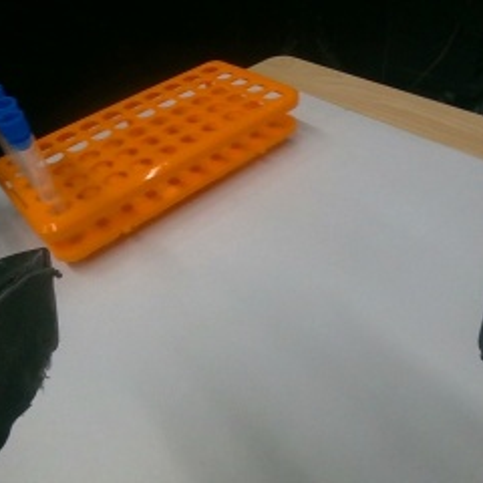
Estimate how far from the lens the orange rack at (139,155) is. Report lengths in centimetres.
Around 33.6 centimetres
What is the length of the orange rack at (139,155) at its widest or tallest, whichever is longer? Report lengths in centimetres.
Around 23.9 centimetres
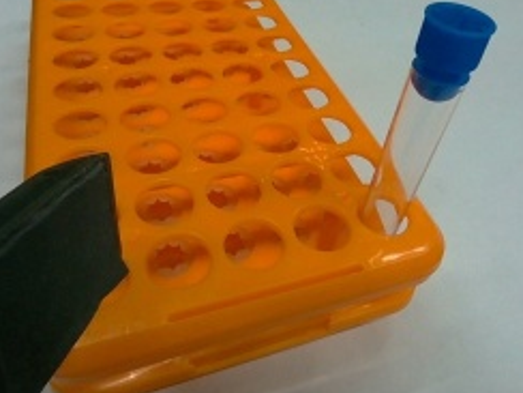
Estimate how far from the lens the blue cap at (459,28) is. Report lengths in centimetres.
Around 10.3 centimetres
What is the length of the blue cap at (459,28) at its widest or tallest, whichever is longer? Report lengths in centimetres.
Around 2.2 centimetres
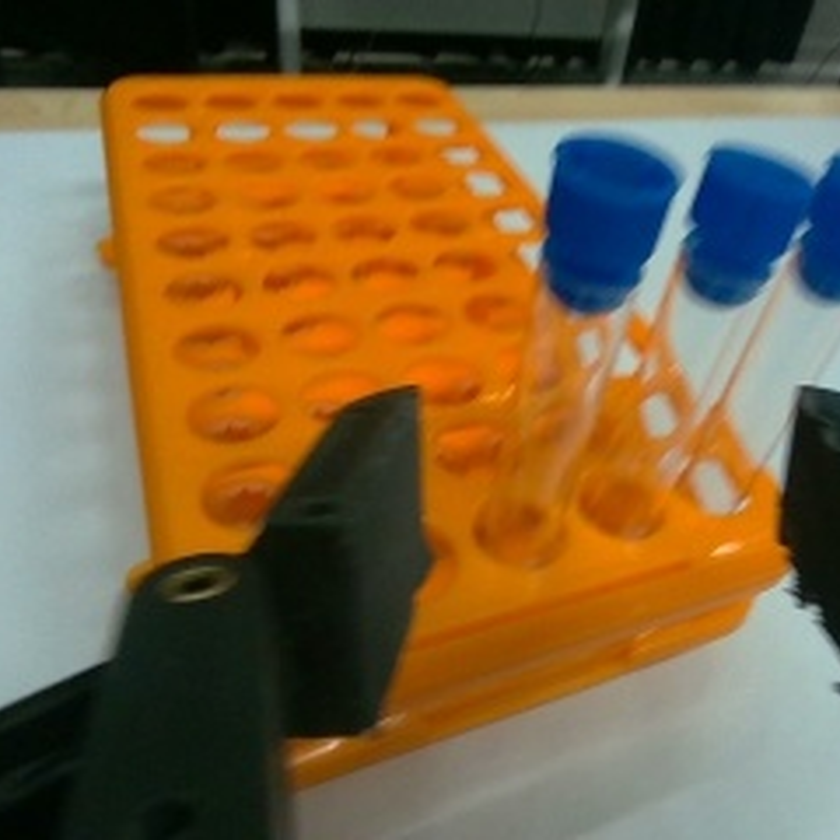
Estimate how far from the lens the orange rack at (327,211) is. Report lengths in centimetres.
Around 22.0 centimetres
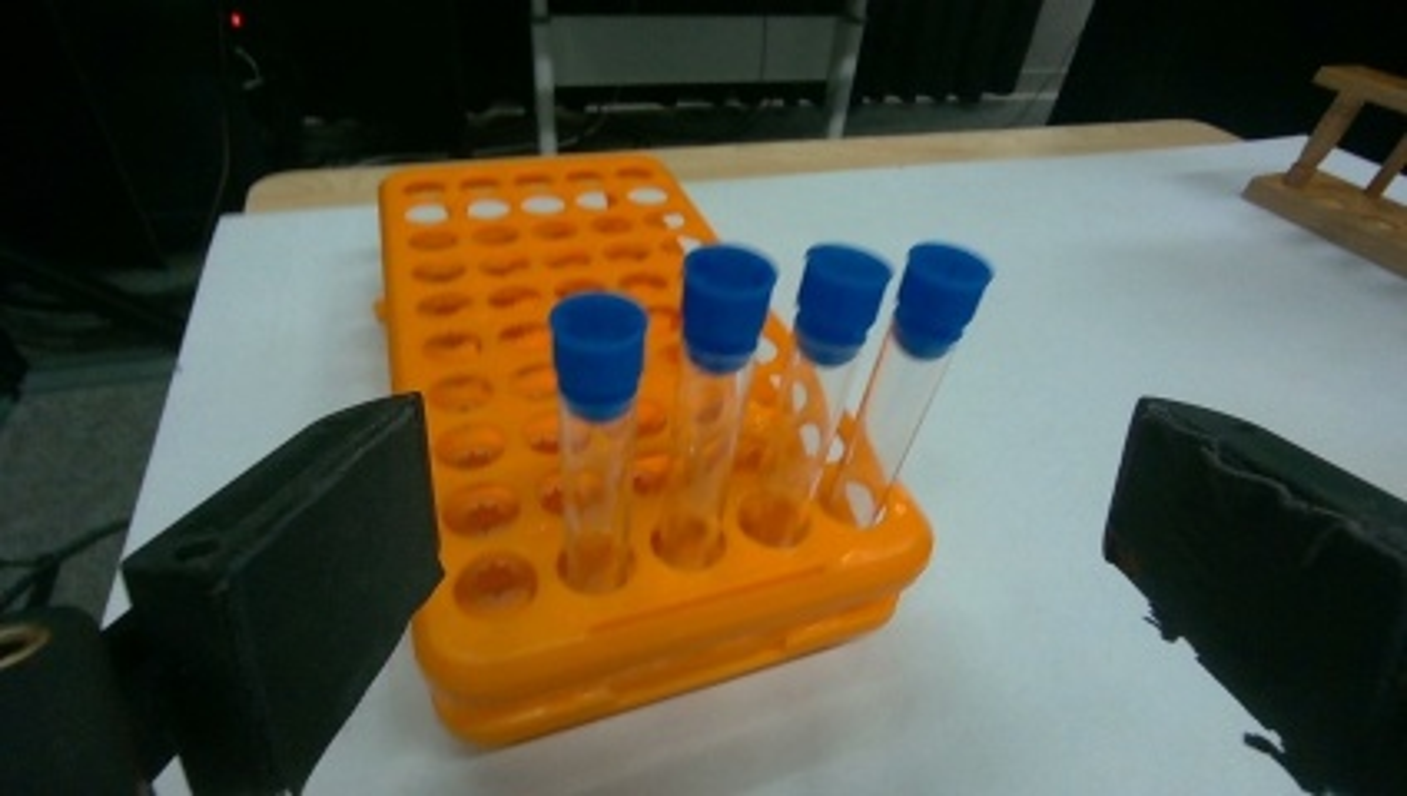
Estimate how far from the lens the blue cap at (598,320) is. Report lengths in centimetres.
Around 12.1 centimetres
